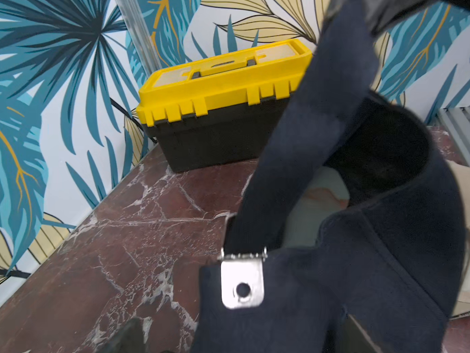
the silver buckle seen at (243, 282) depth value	8 centimeters
